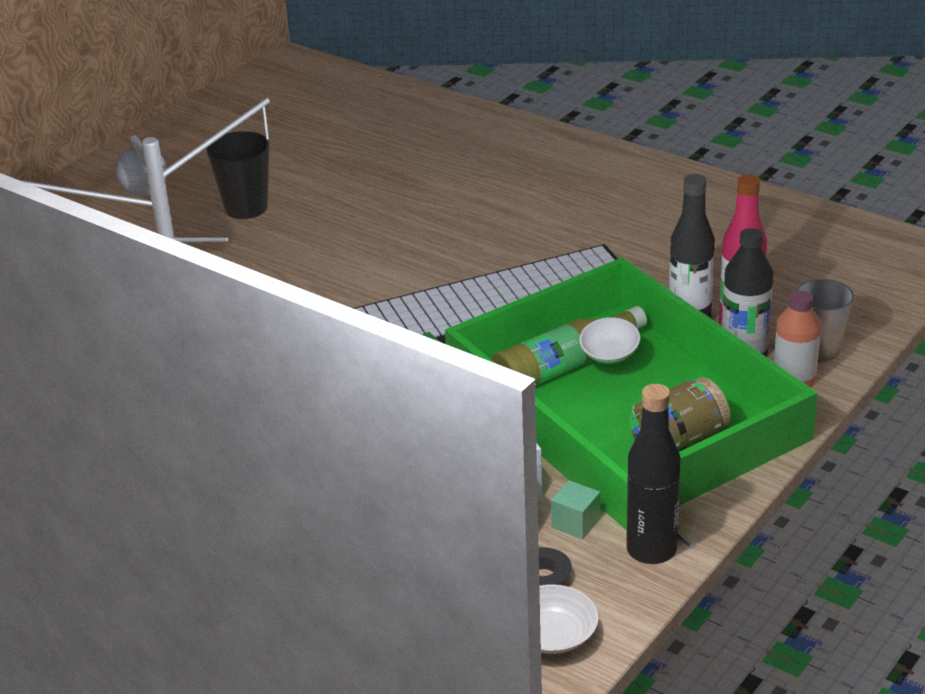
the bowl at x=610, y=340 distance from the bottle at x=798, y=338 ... 0.8 feet
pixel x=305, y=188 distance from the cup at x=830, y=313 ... 3.0 feet
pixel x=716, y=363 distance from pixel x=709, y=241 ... 0.5 feet
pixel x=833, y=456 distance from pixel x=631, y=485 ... 4.4 feet
